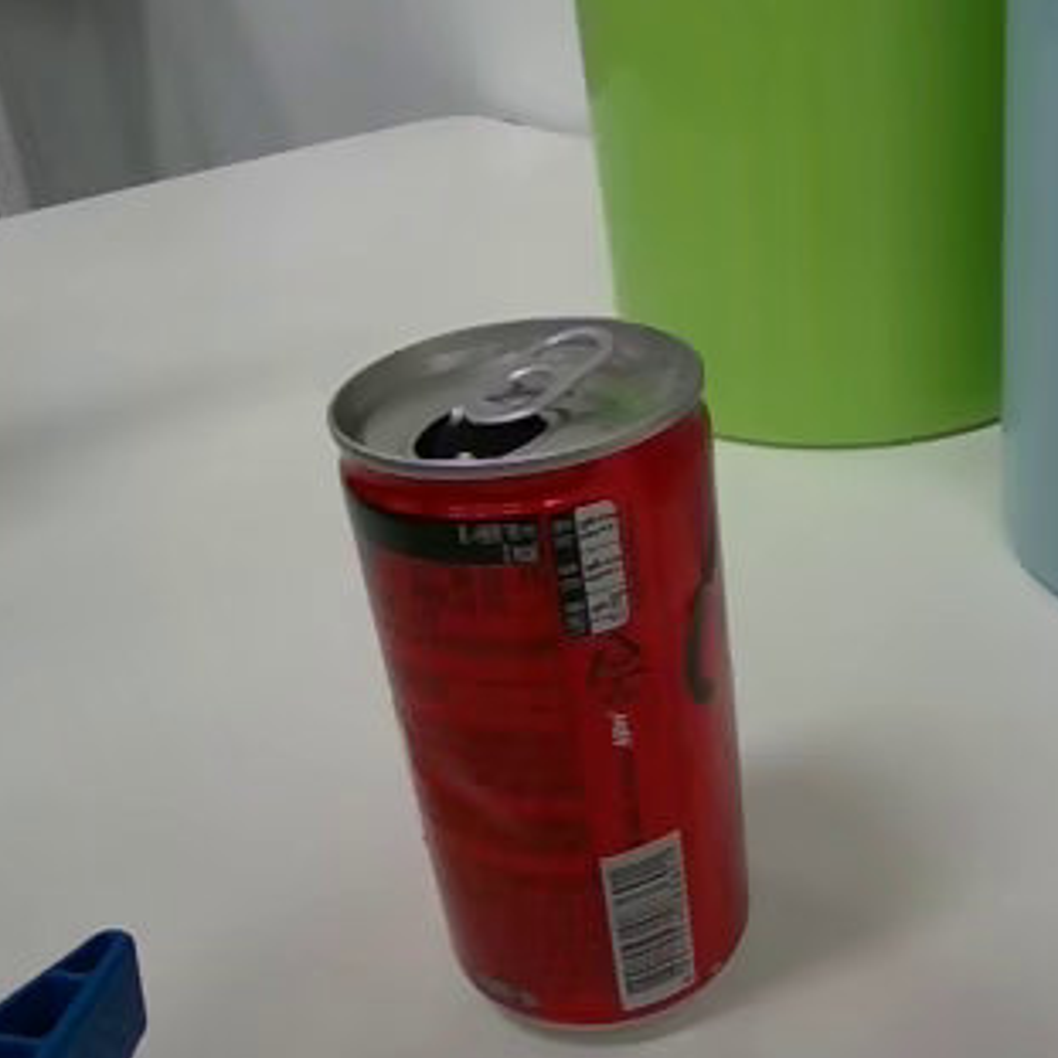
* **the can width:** 49 millimeters
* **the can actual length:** 110 millimeters
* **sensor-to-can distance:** 177 millimeters
